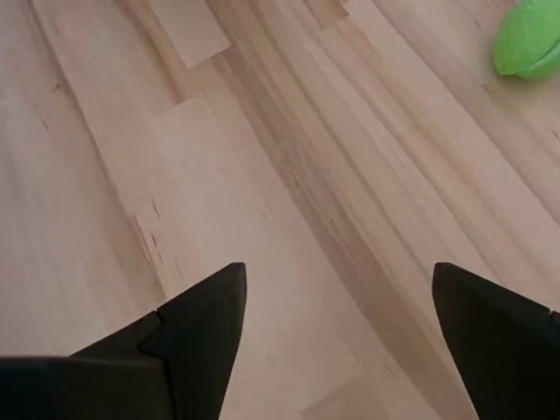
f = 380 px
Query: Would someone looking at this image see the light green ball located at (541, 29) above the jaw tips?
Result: yes
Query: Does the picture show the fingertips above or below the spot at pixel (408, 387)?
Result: above
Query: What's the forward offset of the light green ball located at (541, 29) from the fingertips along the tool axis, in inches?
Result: 7.2 inches
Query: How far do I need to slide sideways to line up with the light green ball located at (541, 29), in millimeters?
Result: right by 144 millimeters
